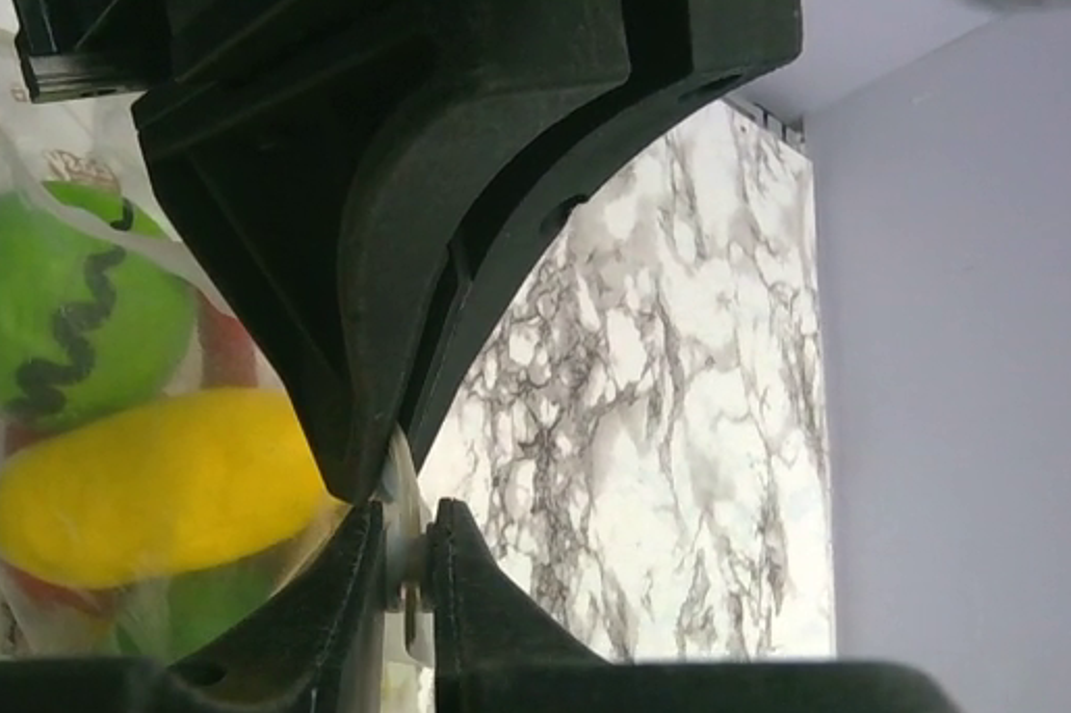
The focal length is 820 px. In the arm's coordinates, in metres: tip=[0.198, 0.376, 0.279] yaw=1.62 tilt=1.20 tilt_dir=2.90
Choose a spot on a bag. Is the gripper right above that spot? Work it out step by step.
Bag: pixel (144, 497)
Spot straight below the gripper: (208, 551)
Offset right in the image ≈ -0.016 m
Offset up in the image ≈ 0.016 m
Image right, in the arm's axes = (cos(yaw), sin(yaw)) = (cos(1.62), sin(1.62)) = (-0.049, 0.999)
Image up, in the arm's axes = (-sin(yaw), cos(yaw)) = (-0.999, -0.049)
Move = offset right × image right + offset up × image up = -0.016 × (-0.049, 0.999) + 0.016 × (-0.999, -0.049) = (-0.015, -0.017) m
New position = tip + move = (0.198, 0.376) + (-0.015, -0.017) = (0.183, 0.359) m
Length of the move = √((-0.015)² + (-0.017)²) = 0.023 m
Lined up (within 0.02 m)? 0.023 ≥ 0.02, so no
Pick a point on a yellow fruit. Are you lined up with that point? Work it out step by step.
Yellow fruit: pixel (186, 483)
Spot straight below the gripper: (208, 551)
Offset right in the image ≈ -0.006 m
Offset up in the image ≈ 0.019 m
Image right, in the arm's axes = (cos(yaw), sin(yaw)) = (cos(1.62), sin(1.62)) = (-0.049, 0.999)
Image up, in the arm's axes = (-sin(yaw), cos(yaw)) = (-0.999, -0.049)
Move = offset right × image right + offset up × image up = -0.006 × (-0.049, 0.999) + 0.019 × (-0.999, -0.049) = (-0.019, -0.007) m
New position = tip + move = (0.198, 0.376) + (-0.019, -0.007) = (0.179, 0.369) m
Length of the move = √((-0.019)² + (-0.007)²) = 0.02025 m
Lined up (within 0.02 m)? 0.02025 ≥ 0.02, so no
